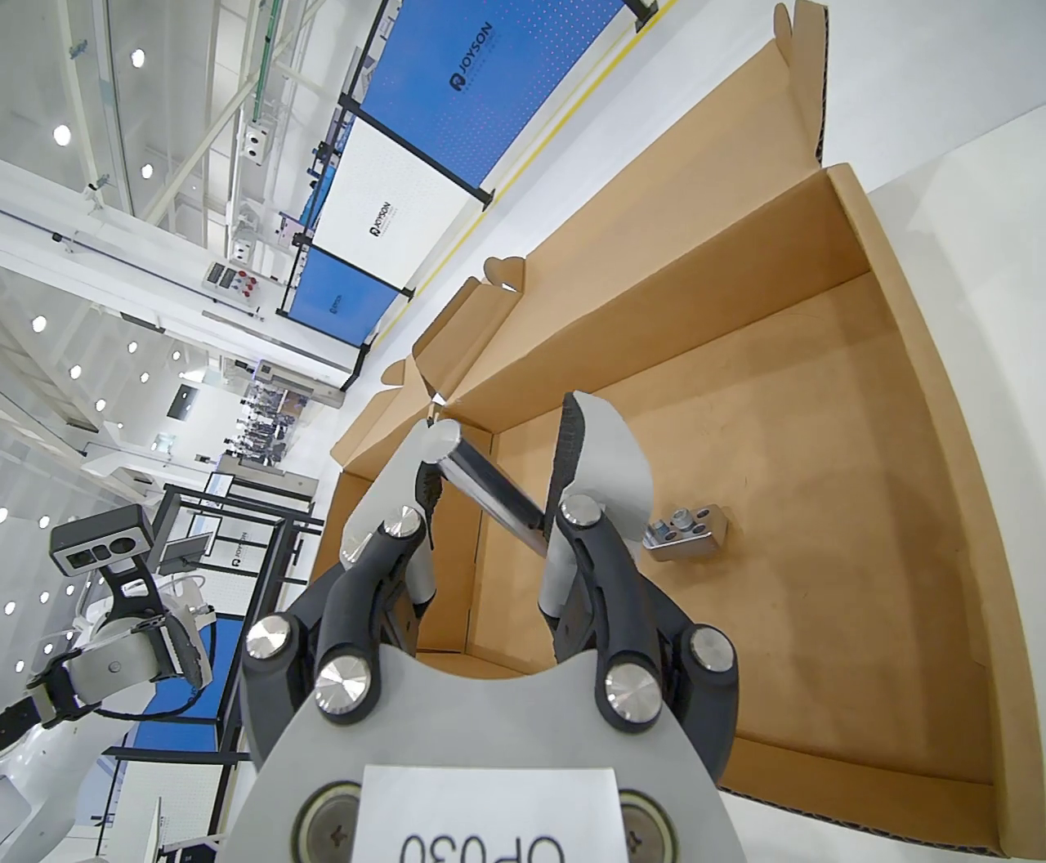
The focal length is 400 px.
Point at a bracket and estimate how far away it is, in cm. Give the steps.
Position in the image: (686, 531)
Edge pixels: (683, 508), (689, 558)
Apparent span = √((689 − 683)² + (558 − 508)²) = 50 px
True span ≈ 2.5 cm
Distance = focal length × true span ÷ apparent span = 400 × 2.5 ÷ 50 = 20.0 cm
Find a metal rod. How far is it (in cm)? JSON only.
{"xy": [490, 490], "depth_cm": 11.3}
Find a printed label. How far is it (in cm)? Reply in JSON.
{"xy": [484, 808], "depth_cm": 4.5}
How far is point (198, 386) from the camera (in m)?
5.04
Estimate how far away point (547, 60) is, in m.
2.10
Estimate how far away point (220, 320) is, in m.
3.67
